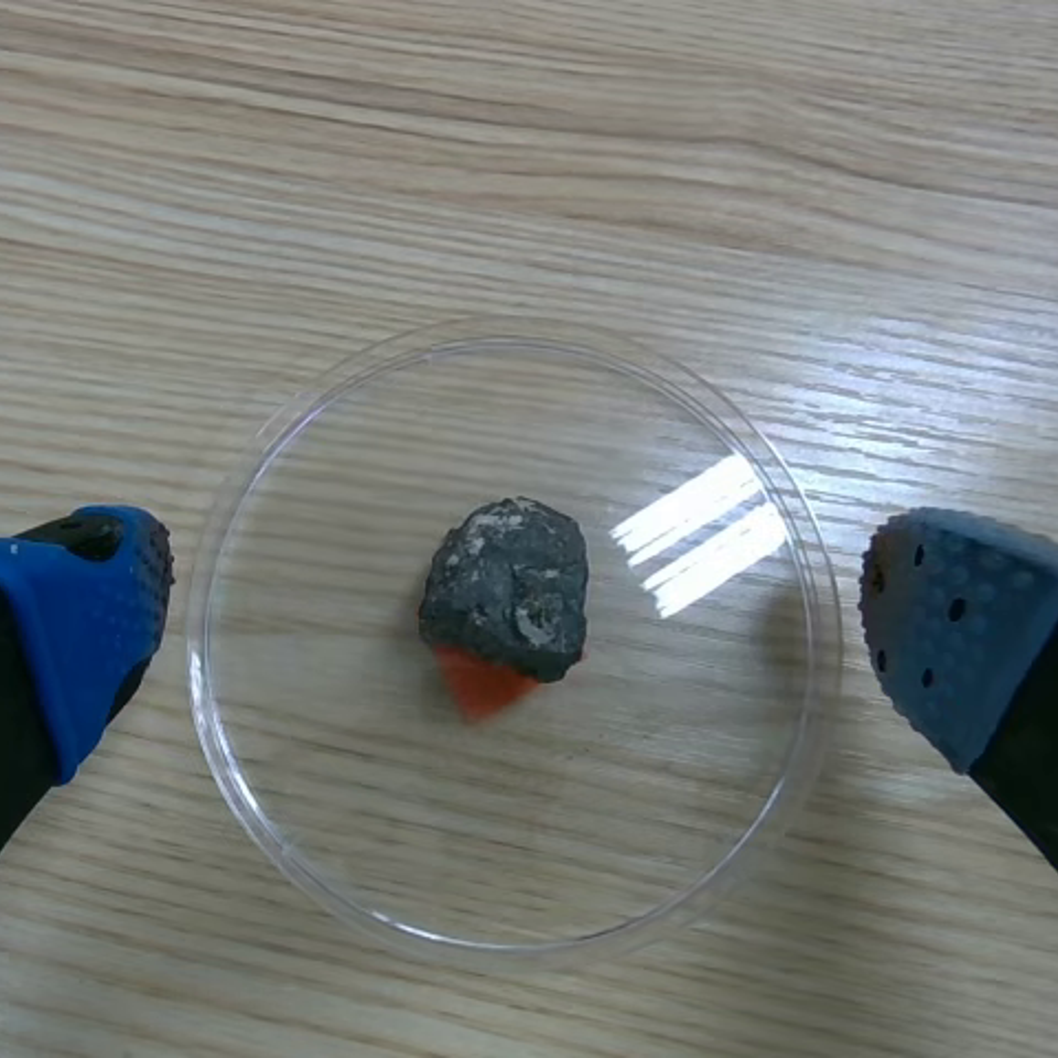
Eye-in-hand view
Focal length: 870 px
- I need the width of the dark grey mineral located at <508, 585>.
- 22 mm
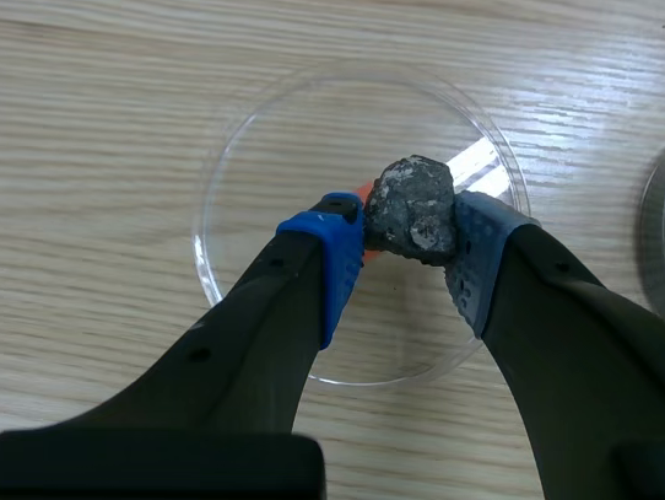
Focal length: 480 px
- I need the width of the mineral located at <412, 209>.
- 25 mm
